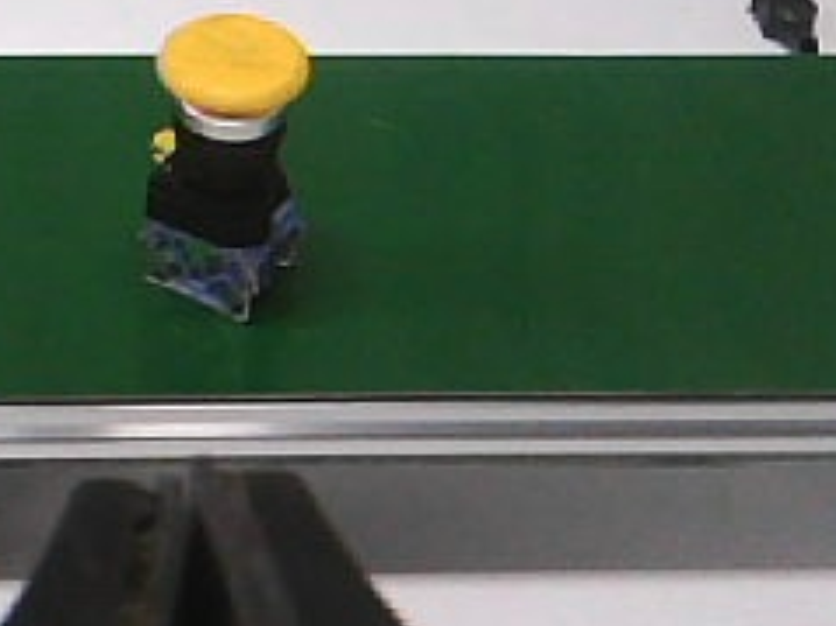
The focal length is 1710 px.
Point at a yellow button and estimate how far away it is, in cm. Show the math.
Position in the image: (232, 64)
Edges: (159, 66), (309, 66)
Apparent span = 309 − 159 = 150 px
Physical span ≈ 3.7 cm
Distance = focal length × physical span ÷ apparent span = 1710 × 3.7 ÷ 150 = 42.2 cm
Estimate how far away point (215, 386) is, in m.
0.44
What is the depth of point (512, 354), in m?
0.45
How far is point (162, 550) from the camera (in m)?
0.11
